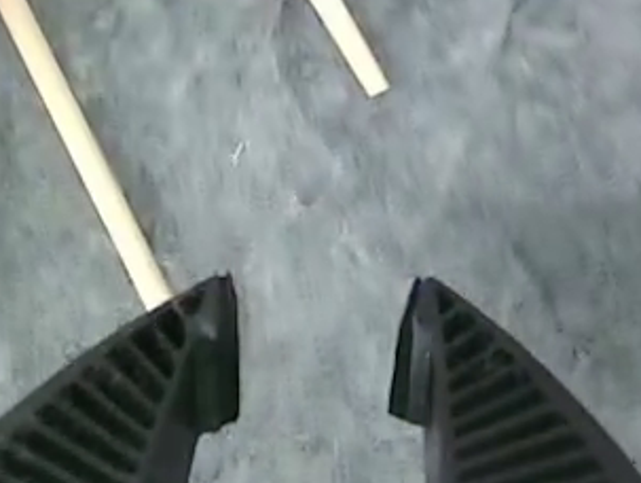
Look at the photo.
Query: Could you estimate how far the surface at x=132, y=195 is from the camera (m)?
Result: 0.197 meters
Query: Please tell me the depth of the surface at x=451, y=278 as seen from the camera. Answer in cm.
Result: 19.8 centimeters
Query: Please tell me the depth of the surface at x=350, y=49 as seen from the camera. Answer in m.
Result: 0.193 meters
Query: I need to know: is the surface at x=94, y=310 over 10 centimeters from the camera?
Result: Yes
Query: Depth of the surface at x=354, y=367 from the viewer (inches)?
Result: 7.9 inches
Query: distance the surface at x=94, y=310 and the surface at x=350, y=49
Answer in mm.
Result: 75 millimeters
